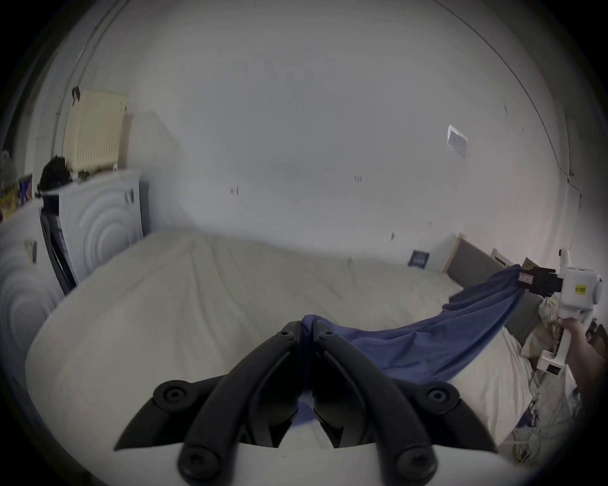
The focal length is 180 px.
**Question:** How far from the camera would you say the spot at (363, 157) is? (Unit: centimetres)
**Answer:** 85.9

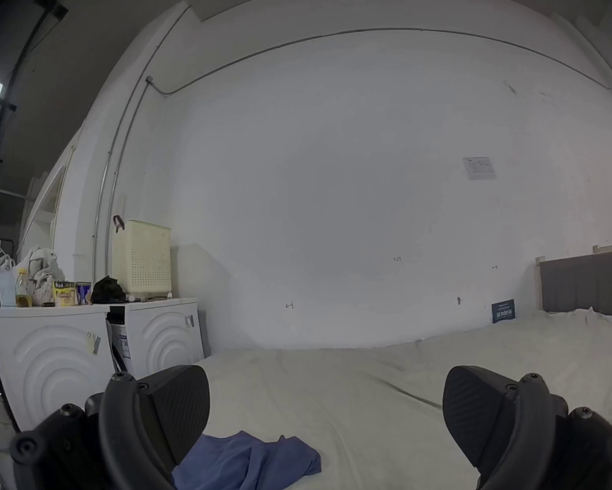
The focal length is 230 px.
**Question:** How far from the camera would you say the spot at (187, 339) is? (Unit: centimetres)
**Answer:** 114.4

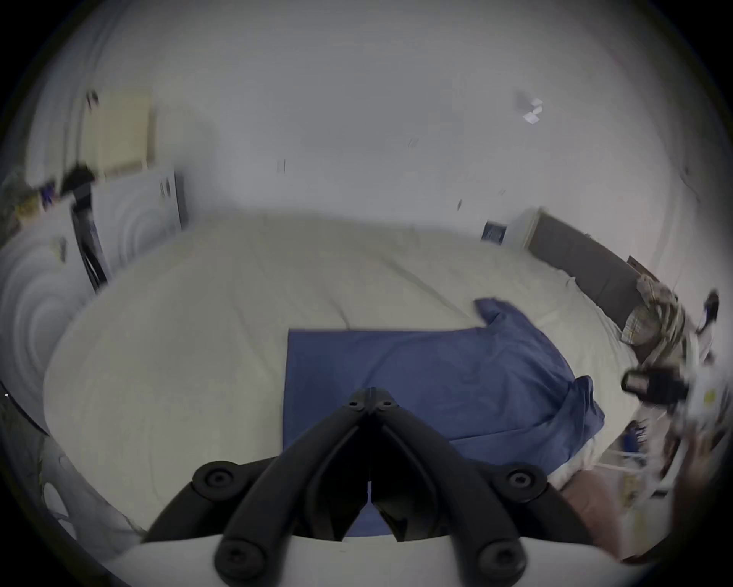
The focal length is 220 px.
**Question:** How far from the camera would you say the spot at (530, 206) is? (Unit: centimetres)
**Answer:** 111.1

